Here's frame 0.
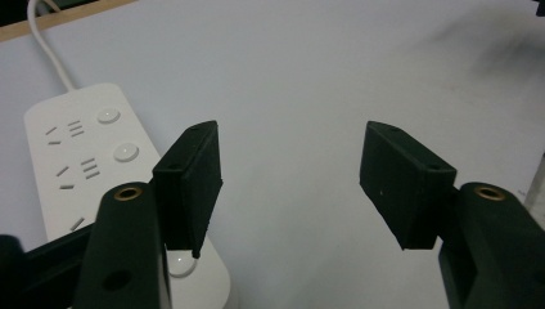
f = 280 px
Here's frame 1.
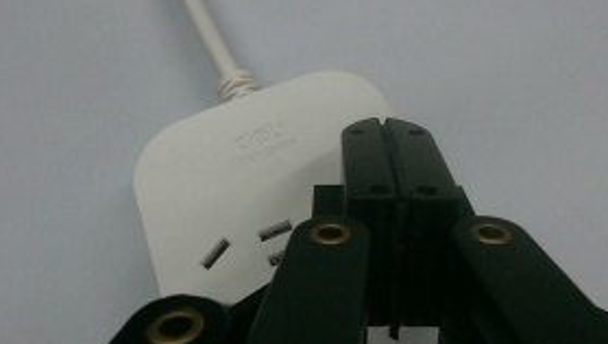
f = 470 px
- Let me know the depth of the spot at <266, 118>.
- approximately 5.0 inches
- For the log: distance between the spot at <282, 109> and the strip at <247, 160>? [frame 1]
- approximately 0.7 inches
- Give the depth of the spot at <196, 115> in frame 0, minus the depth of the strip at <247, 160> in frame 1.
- 5.1 inches
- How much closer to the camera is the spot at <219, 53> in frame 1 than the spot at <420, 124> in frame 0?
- 3.5 inches
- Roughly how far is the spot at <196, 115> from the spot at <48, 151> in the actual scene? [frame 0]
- approximately 4.3 inches
